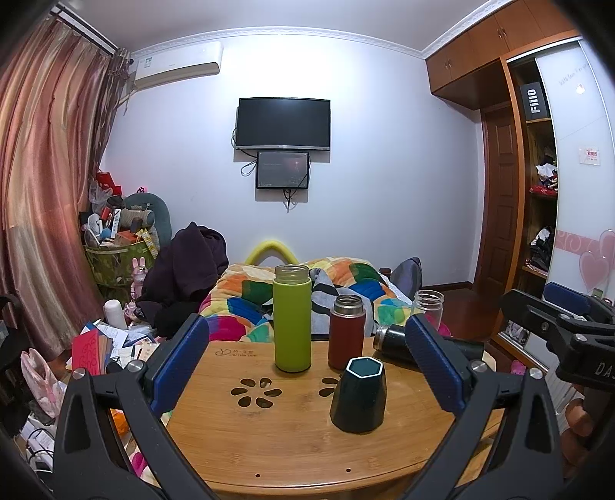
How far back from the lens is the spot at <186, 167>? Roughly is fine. 1.7 metres
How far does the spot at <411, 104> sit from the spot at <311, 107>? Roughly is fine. 1.0 metres
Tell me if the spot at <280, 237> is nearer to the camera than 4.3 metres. Yes
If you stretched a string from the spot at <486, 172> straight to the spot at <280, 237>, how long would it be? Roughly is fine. 2.3 metres
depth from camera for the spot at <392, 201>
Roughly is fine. 2.0 metres
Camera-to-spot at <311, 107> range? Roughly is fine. 1.7 metres
